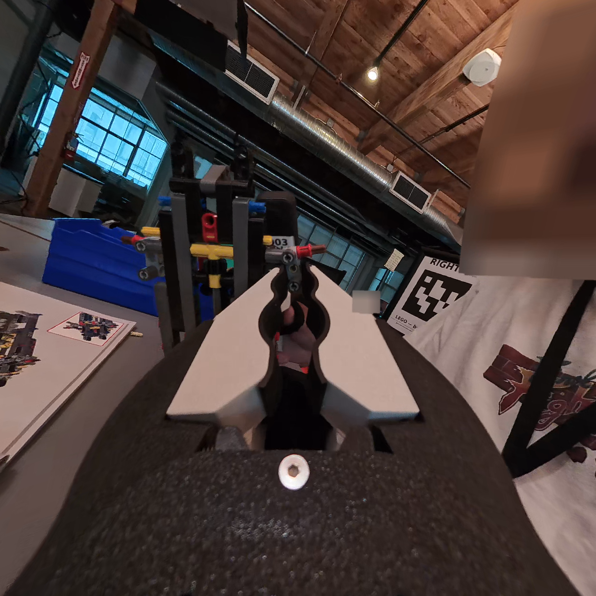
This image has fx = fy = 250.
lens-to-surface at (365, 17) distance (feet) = 8
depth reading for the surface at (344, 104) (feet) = 12
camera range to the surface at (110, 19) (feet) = 10
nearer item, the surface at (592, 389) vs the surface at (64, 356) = surface at (592, 389)
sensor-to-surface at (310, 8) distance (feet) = 9
